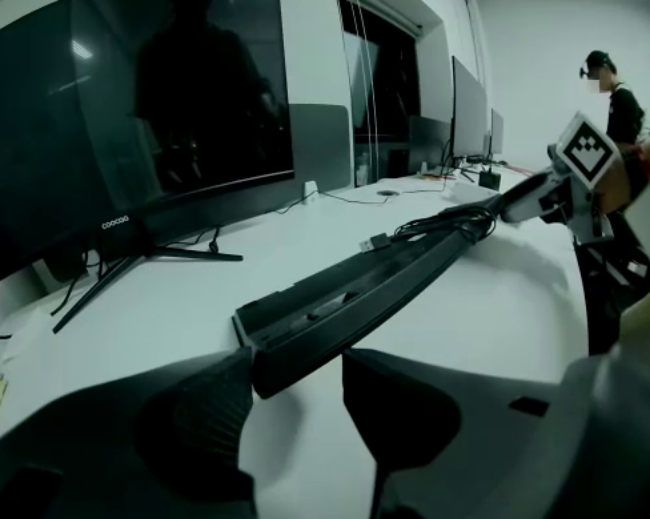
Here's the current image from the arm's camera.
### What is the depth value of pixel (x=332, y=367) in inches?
6.4 inches

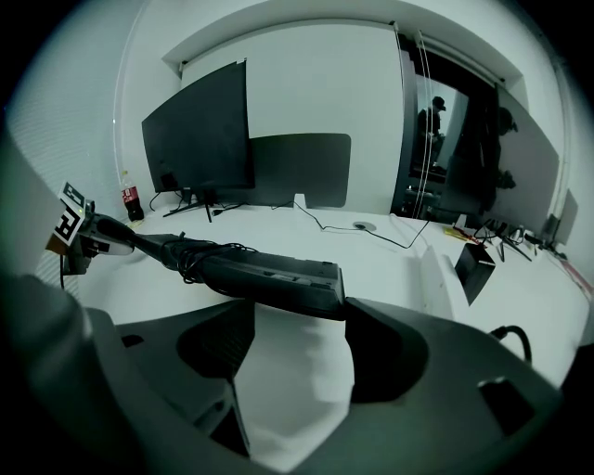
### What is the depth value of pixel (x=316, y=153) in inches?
15.9 inches

